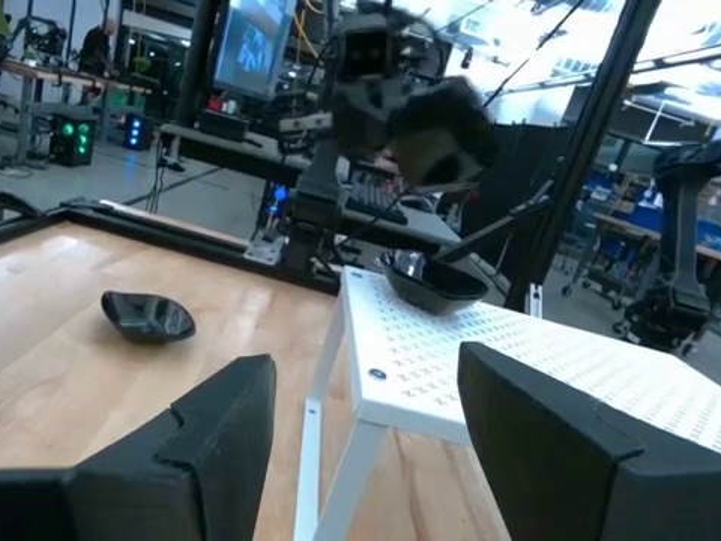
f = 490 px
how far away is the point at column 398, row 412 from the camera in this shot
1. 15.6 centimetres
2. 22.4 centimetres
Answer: 2
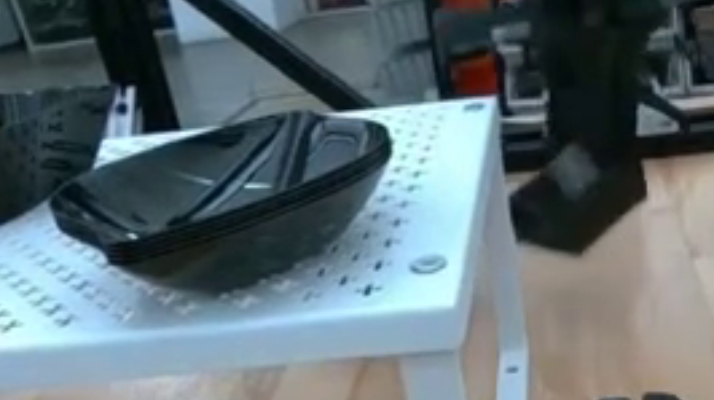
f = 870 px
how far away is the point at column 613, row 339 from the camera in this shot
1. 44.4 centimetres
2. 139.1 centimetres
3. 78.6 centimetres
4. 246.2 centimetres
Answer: 1
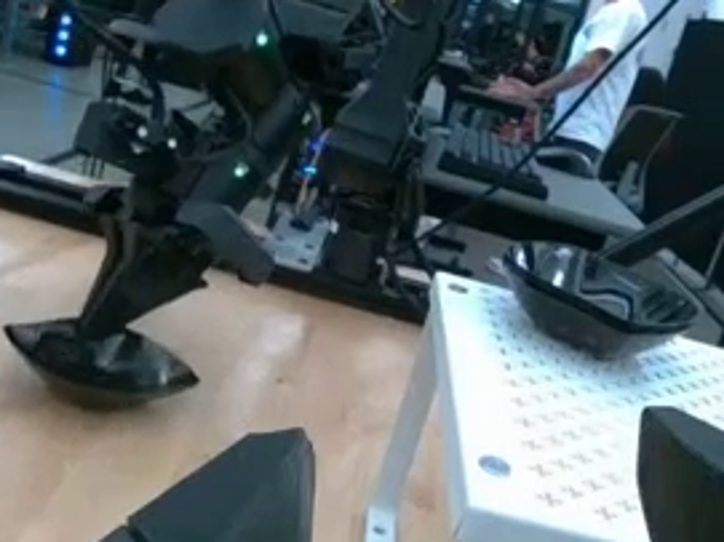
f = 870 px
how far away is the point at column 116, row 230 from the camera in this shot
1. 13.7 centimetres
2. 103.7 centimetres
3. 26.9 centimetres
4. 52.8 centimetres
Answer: 4
